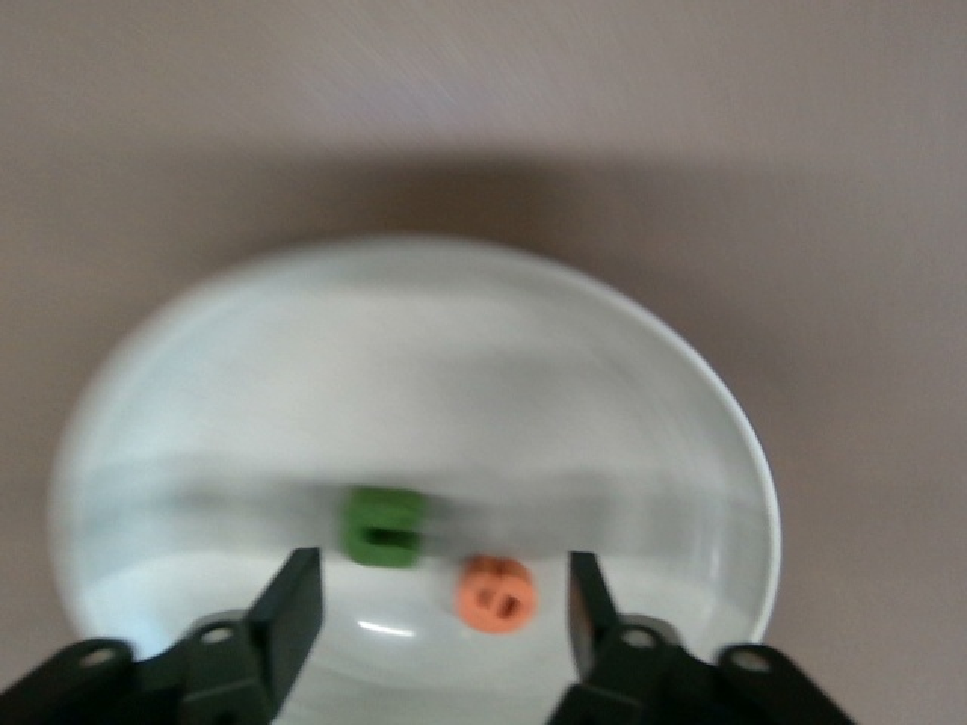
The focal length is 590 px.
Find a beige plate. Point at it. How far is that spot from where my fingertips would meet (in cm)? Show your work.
Where the fingertips would meet: pixel (448, 577), depth ~ 16.4 cm
Beige plate: pixel (198, 379), depth ~ 15.3 cm
Ahead = object depth - fingertip depth = 15.3 - 16.4 = -1.1 cm
Right of the fingertips ~ -6.5 cm
Down from the fingertips ~ -5.6 cm
Straight-line distance = sqrt(ahead**2 + right**2 + down**2) = sqrt((-1.1)**2 + (-6.5)**2 + (-5.6)**2) = 8.6 cm
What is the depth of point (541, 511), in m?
0.178
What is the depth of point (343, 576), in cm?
18.5
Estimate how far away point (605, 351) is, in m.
0.154
